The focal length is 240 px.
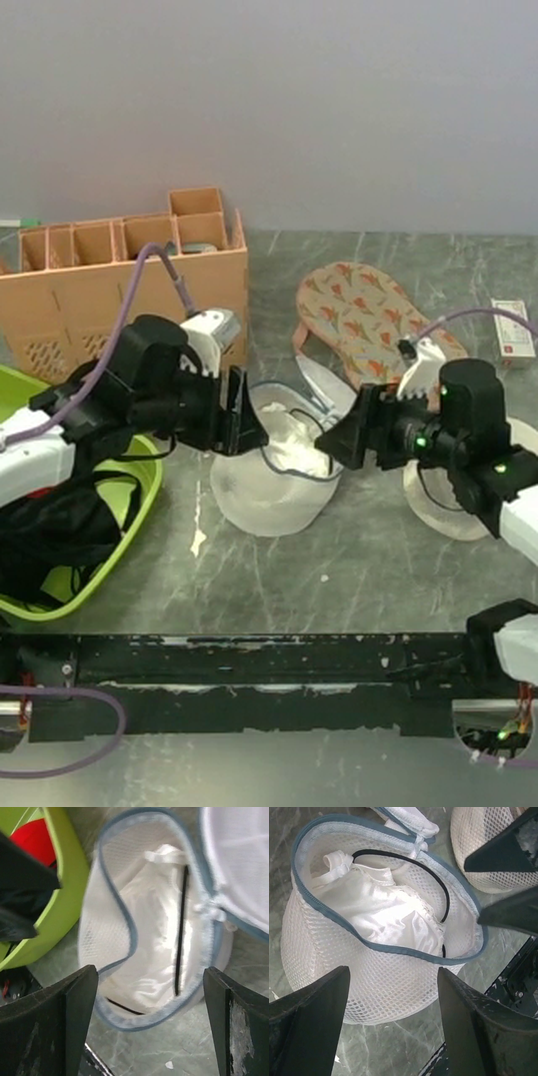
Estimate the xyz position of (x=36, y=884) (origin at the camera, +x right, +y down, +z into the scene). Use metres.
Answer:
(-0.085, -0.050, 0.221)

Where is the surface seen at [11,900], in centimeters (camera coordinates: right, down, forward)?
(-21.0, -7.0, 43.8)

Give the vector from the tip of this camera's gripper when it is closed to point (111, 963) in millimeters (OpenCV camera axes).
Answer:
(-33, 4, 105)

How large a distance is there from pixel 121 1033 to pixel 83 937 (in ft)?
0.517

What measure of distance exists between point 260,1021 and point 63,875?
12.44 inches

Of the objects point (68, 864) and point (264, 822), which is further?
point (68, 864)

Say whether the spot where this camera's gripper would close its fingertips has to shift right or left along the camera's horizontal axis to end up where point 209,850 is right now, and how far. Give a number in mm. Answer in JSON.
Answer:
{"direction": "right", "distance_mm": 38}

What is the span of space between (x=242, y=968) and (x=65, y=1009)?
0.659 ft

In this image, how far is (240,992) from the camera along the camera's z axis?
3.66 inches

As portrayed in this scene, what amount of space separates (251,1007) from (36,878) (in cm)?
20.1

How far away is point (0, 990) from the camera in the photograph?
54.5cm

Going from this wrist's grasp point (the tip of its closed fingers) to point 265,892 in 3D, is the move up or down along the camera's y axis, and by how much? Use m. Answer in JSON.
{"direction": "up", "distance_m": 0.050}

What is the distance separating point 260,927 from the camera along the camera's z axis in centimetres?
14.8

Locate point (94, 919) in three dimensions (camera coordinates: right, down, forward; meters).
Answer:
(-0.041, -0.023, 0.259)

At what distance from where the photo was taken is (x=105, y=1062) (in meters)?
0.354

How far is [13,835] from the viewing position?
0.467m

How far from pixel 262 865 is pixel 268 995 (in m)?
0.135

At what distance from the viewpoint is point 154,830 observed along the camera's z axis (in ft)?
0.679

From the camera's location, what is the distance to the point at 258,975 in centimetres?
23.4

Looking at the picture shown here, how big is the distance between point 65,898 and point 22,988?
0.249m

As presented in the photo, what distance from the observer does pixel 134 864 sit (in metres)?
0.247

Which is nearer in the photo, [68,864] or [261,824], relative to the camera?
[261,824]

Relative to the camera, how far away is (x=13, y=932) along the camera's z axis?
0.582 ft

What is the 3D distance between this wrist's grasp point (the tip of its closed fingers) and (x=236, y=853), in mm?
94

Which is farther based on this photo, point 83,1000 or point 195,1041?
point 195,1041

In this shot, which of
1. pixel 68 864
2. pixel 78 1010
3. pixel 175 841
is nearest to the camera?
pixel 78 1010

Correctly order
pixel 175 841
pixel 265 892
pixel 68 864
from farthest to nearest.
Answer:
pixel 68 864 > pixel 175 841 > pixel 265 892
